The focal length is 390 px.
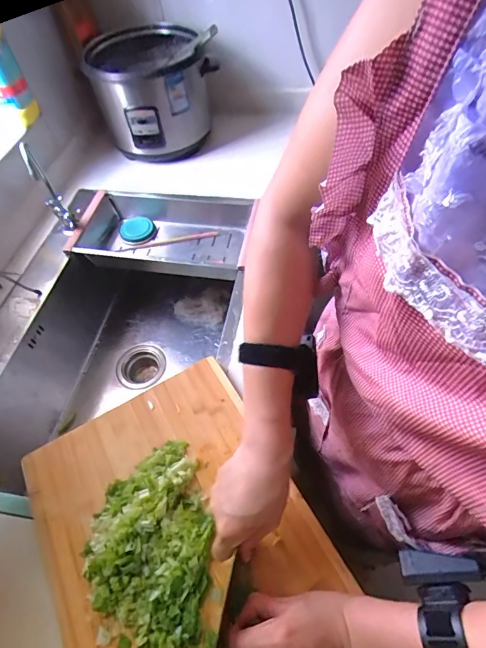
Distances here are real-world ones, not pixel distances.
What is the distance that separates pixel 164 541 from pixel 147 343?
0.53 m

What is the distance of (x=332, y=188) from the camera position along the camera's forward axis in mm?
254

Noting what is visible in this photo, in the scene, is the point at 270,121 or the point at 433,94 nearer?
the point at 433,94

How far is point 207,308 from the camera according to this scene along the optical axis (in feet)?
3.08

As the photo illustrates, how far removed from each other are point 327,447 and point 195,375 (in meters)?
0.22

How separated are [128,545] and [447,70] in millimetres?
509

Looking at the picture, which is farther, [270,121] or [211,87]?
[270,121]

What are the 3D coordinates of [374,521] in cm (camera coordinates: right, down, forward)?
(16.3, 24.5, 48.0)

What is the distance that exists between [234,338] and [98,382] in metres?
0.40

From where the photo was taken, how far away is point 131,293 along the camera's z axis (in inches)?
37.66

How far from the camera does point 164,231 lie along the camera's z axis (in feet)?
2.93

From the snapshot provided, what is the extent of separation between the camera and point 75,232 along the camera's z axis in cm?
84.5

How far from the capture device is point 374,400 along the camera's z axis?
34.3cm

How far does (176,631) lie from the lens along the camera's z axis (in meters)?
0.41

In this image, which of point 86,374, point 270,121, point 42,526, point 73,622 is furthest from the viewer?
point 270,121

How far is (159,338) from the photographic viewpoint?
0.92m

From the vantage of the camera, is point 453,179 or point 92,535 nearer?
point 453,179

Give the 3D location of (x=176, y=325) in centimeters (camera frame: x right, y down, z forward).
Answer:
(-16.2, 0.4, 94.2)

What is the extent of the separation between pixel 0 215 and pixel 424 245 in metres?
0.99

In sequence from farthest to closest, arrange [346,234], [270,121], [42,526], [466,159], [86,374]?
[270,121], [86,374], [42,526], [346,234], [466,159]

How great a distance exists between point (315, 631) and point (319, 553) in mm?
119

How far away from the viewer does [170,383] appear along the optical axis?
589 millimetres

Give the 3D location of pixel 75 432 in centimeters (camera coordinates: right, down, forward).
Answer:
(-24.0, 15.6, 55.6)
